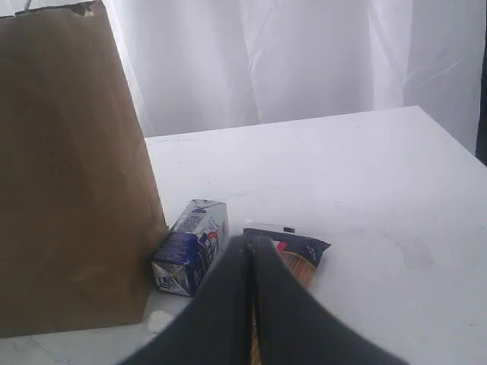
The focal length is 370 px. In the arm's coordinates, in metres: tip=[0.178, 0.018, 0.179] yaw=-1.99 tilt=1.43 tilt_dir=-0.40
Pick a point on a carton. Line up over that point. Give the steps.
Carton: at (191, 246)
Spot straight below the gripper: below the picture
Gap right in the picture ~ -0.065 m
Gap up in the picture ~ 0.189 m
Picture right, in the arm's axes = (cos(yaw), sin(yaw)) = (cos(-1.99), sin(-1.99)) = (-0.407, -0.913)
Picture up, in the arm's axes = (-sin(yaw), cos(yaw)) = (0.913, -0.407)
Move = gap right * picture right + gap up * picture up = -0.065 * (-0.407, -0.913) + 0.189 * (0.913, -0.407) = (0.199, -0.018) m
New position = tip + move = (0.178, 0.018) + (0.199, -0.018) = (0.377, 0.000) m
Distance to move = sqrt(0.199**2 + (-0.018)**2) = 0.200 m
Lined up before moving (within 0.02 m)? 0.200 >= 0.02, so no
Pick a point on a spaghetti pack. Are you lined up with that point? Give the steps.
Spaghetti pack: at (300, 254)
Spot straight below the gripper: below the picture
Gap right in the picture ~ 0.039 m
Gap up in the picture ~ 0.188 m
Picture right, in the arm's axes = (cos(yaw), sin(yaw)) = (cos(-1.99), sin(-1.99)) = (-0.407, -0.913)
Picture up, in the arm's axes = (-sin(yaw), cos(yaw)) = (0.913, -0.407)
Move = gap right * picture right + gap up * picture up = 0.039 * (-0.407, -0.913) + 0.188 * (0.913, -0.407) = (0.156, -0.112) m
New position = tip + move = (0.178, 0.018) + (0.156, -0.112) = (0.334, -0.094) m
Distance to move = sqrt(0.156**2 + (-0.112)**2) = 0.192 m
Lined up (within 0.02 m)? 0.192 >= 0.02, so no
